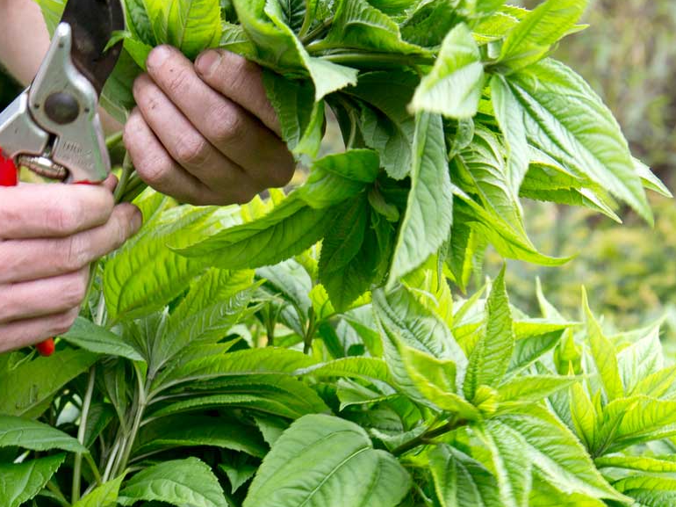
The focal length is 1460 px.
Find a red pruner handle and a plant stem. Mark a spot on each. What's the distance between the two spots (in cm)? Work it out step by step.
Red pruner handle: at (9, 181), depth ≈ 78.9 cm
Plant stem: at (81, 435), depth ≈ 80.6 cm
Difference across the image ≈ 14.5 cm
Depth difference = 80.6 - 78.9 = 1.7 cm
Total distance = sqrt(difference across the image^2 + depth difference^2) = sqrt(14.5^2 + 1.7^2) = 14.6 cm
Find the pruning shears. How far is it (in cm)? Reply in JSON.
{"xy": [64, 95], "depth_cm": 75.5}
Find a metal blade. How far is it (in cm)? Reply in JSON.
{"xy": [94, 20], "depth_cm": 73.8}
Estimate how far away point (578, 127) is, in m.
0.672
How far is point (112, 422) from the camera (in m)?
0.839
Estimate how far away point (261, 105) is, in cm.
75.1
